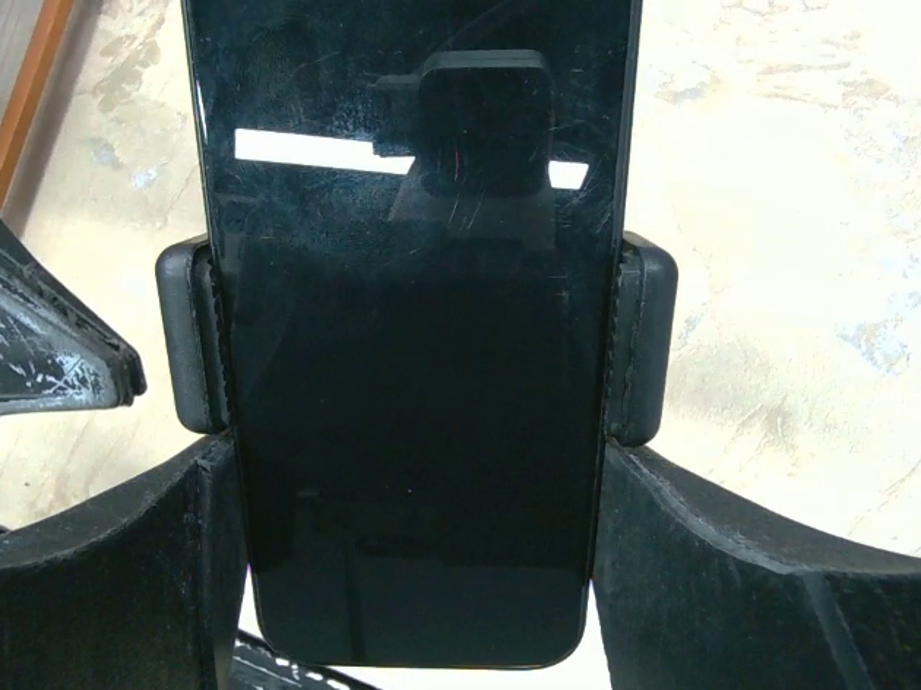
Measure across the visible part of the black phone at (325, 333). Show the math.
Real size ≈ 7.9 cm
Edges: (167, 333), (613, 333)
Size in pixels = 613 - 167 = 446 px
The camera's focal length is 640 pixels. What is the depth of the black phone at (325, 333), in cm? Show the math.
Depth = focal length · real size / size in pixels = 640 · 7.9 / 446 = 11.3 cm
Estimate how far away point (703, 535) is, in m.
0.081
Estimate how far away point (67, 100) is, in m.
0.428
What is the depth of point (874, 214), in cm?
30.3
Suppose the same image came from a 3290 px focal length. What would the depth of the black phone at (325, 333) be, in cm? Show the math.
Depth = focal length · real size / size in pixels = 3290 · 7.9 / 446 = 58.3 cm
